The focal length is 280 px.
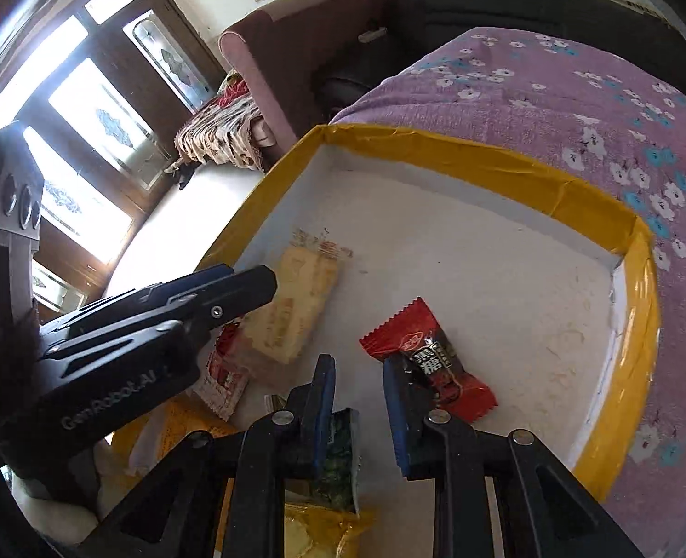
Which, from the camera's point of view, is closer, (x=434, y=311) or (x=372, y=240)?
(x=434, y=311)

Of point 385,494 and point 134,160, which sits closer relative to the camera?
point 385,494

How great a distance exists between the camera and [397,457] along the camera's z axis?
6.8 centimetres

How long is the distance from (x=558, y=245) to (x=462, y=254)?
5.8 cm

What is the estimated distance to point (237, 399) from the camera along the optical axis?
0.480ft

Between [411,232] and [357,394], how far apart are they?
0.095m

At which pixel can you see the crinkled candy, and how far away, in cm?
(428, 356), 11.5 cm

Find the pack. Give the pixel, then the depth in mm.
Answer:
(297, 306), 154 mm

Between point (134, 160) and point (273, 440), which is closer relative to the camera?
point (273, 440)

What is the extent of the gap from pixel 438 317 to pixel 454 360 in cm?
2.6

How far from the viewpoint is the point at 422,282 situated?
0.477 feet

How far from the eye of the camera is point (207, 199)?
6.010 ft

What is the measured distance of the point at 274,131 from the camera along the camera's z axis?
120.3cm

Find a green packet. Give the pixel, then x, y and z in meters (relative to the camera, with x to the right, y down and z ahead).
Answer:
(341,462), at (-0.001, 0.071, 0.093)

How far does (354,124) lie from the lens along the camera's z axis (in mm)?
169

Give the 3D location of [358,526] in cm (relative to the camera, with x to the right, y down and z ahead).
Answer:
(0.5, 10.7, 8.8)

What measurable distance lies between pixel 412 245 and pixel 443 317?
1.79 inches

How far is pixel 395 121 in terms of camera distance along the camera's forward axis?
21.4cm

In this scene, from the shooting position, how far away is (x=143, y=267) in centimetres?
185.7

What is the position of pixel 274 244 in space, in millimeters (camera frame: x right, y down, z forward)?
(-46, -23, 184)
